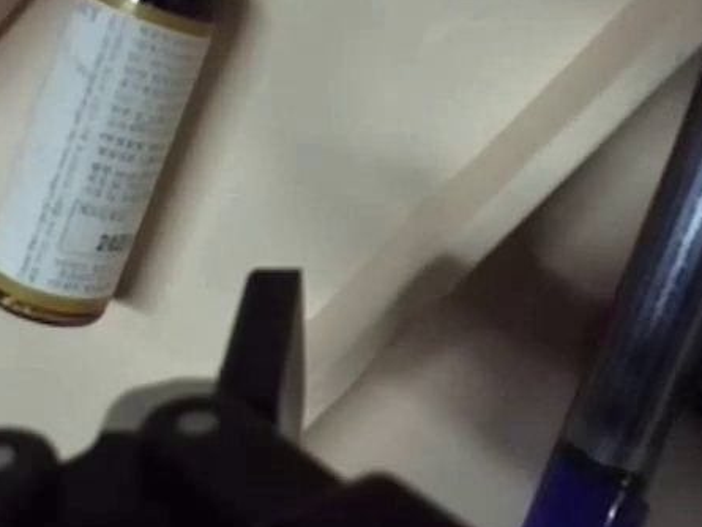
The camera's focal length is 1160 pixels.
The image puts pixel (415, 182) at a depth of 21.2 centimetres.
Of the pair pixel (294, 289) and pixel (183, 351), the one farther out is pixel (183, 351).
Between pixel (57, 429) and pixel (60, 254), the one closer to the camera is pixel (60, 254).
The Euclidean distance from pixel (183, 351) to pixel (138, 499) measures 11.1 centimetres.
